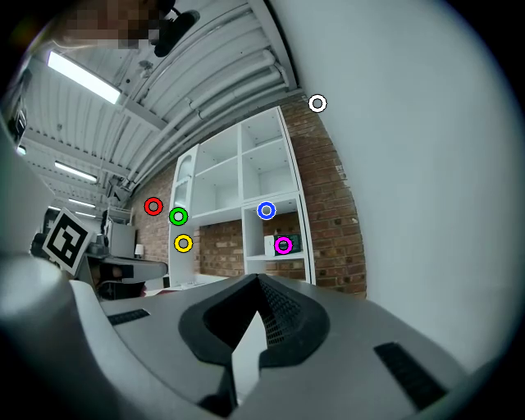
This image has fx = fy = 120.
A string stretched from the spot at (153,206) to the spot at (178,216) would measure 59.4 inches.
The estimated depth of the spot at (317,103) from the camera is 31.7 inches.
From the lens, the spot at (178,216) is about 31.4 inches away.
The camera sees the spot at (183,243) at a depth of 36.4 inches.
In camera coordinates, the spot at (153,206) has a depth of 66.6 inches.
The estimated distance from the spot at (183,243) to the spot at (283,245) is 34.1 inches.
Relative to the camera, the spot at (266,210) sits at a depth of 26.5 inches.
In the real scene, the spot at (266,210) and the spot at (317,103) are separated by 40.7 inches, point to point.
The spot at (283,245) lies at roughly 20.3 inches from the camera.
